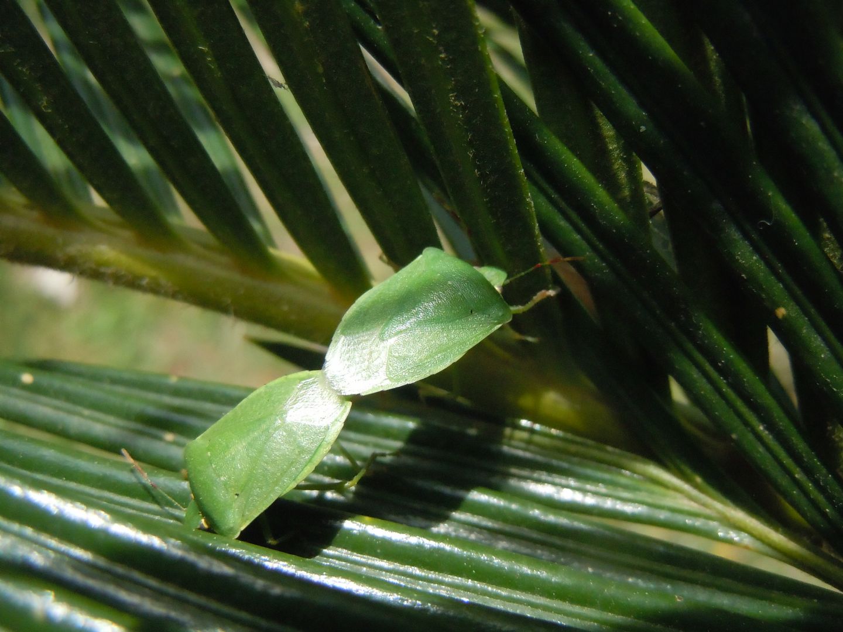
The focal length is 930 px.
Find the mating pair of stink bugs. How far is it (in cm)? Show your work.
Location: (352, 367)
Opposite edges: (189, 511), (496, 268)
Apparent span = √((496 - 189)² + (511 - 268)²) = 392 px
True span ≈ 2.5 cm
Depth = focal length × true span / apparent span = 930 × 2.5 / 392 = 5.9 cm
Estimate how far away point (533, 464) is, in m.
0.055
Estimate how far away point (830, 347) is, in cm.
4.6
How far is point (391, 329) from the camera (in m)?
0.062
